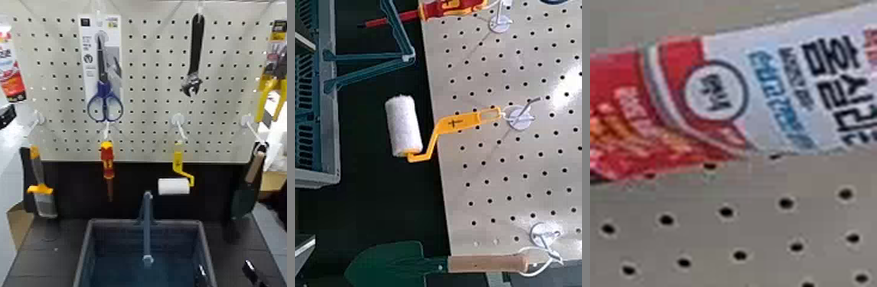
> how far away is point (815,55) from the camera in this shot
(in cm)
approx. 15.6 centimetres
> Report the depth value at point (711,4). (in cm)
approx. 25.7 centimetres
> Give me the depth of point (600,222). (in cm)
approx. 32.8 centimetres
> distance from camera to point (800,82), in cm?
approx. 15.8 centimetres
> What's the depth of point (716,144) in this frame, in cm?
approx. 17.2 centimetres
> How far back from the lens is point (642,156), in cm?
approx. 17.5 centimetres
